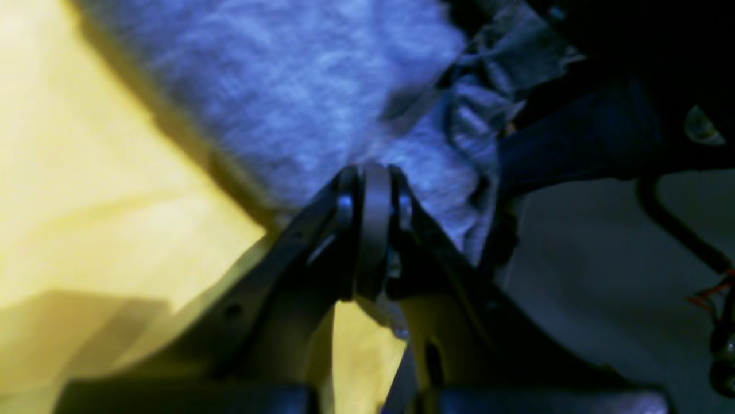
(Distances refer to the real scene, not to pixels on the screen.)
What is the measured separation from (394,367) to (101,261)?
138mm

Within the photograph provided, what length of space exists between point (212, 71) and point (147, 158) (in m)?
0.033

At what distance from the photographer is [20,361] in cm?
7.4

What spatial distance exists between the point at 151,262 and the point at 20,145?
0.138 ft

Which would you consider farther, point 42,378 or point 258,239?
point 258,239

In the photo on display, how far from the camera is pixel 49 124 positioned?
0.079m

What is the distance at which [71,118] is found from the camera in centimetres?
8.2

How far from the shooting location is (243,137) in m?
0.101

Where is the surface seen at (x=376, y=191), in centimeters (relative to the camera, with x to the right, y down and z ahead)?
(0.1, -0.6, 9.5)

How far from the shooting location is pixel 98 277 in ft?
0.277

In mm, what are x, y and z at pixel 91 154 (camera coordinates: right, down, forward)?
(-78, -15, 85)

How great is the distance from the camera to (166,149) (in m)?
0.097

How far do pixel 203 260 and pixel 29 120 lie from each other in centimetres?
5.6

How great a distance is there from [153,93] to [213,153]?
0.024 metres

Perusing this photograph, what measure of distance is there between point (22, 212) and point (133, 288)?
0.032m

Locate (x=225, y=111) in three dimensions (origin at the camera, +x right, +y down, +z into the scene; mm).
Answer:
(-46, -31, 97)

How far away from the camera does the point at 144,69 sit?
8.9 cm

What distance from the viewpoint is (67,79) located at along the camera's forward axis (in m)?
0.082

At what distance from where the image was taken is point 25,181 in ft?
0.247

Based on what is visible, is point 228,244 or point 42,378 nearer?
point 42,378

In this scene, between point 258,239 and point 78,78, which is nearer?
point 78,78
